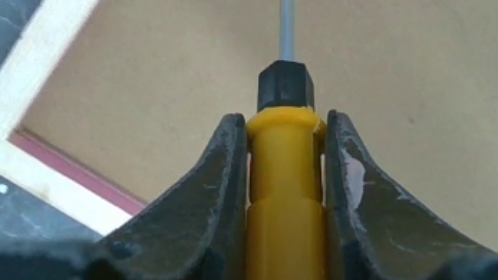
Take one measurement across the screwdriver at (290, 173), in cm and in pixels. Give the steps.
Actual span ≈ 1.2 cm
Opposite edges: (250, 173), (319, 173)
Span in the image = 319 − 250 = 69 px
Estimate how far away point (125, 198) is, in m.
0.24
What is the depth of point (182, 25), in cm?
22.8
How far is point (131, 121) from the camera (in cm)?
24.0
